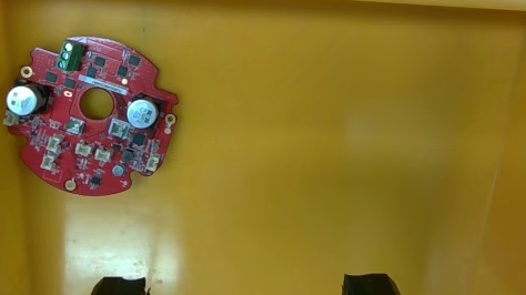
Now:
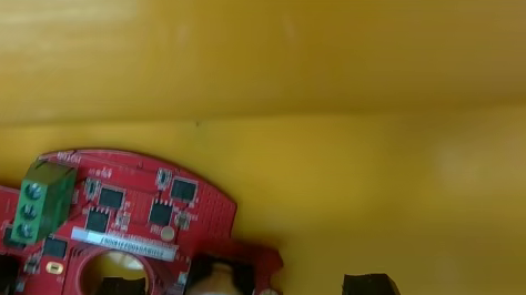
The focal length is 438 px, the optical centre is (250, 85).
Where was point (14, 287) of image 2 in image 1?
[47, 102]
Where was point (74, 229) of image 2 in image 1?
[80, 75]
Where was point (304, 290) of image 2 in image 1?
[189, 119]
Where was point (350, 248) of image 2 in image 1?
[211, 98]
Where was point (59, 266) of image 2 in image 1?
[70, 93]
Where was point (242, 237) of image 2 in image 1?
[160, 88]
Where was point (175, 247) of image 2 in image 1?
[127, 88]
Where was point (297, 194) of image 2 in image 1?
[187, 67]
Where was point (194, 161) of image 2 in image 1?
[140, 47]
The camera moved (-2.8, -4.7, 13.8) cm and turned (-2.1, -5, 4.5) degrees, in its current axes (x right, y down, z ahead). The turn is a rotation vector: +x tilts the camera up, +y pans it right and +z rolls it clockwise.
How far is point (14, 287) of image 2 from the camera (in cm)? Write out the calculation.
Same point in image 1: (47, 102)
Lens distortion: small
With the camera's turn undone = (47, 102) rotated by (2.1, 5, -4.5) degrees = (93, 99)
Shift in y = 99 − 287 = -188 px
Pixels from centre = 99 − 85 = 14 px
Depth = (focal length × move down − pixels from centre × move ahead) / shift = (438 × (-4.7) − 14 × 13.8) / (-188) = (-2058.6 − 193.2) / (-188) = -2251.8 / (-188) = 12.0 cm
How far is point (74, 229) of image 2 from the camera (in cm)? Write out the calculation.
Same point in image 1: (80, 75)
Lens distortion: small
With the camera's turn undone = (80, 75) rotated by (2.1, 5, -4.5) degrees = (122, 71)
Shift in y = 71 − 229 = -158 px
Pixels from centre = 71 − 85 = -14 px
Depth = (focal length × move down − pixels from centre × move ahead) / shift = (438 × (-4.7) − (-14) × 13.8) / (-158) = (-2058.6 − (-193.2)) / (-158) = -1865.4 / (-158) = 11.8 cm
